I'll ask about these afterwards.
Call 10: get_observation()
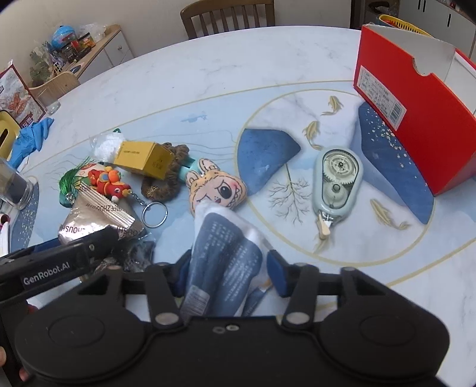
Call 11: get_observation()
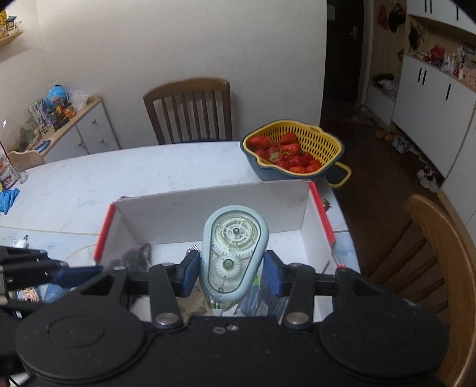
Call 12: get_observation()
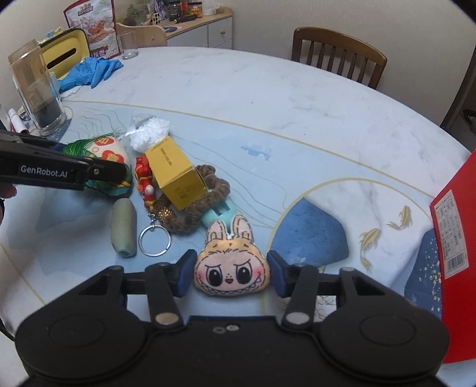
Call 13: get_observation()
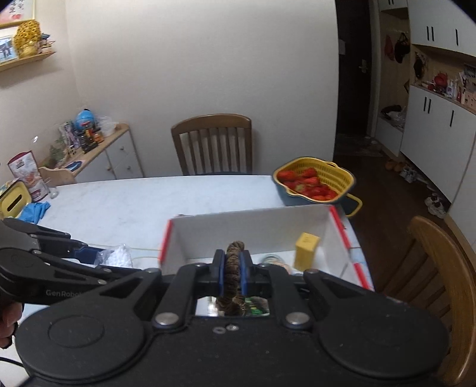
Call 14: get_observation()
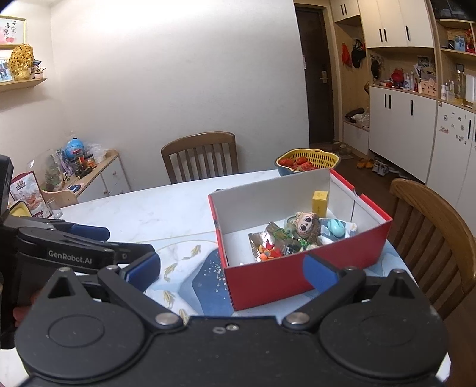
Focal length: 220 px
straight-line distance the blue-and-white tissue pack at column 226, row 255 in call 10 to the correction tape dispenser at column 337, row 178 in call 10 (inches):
5.4
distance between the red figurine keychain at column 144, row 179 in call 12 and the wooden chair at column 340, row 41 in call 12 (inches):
41.7
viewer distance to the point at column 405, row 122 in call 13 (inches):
68.5
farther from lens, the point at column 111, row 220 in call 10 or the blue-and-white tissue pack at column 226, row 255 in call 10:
point at column 111, row 220 in call 10
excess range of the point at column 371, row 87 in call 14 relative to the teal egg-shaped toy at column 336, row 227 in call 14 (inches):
60.6
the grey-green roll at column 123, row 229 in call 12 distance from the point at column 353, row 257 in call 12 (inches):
7.9
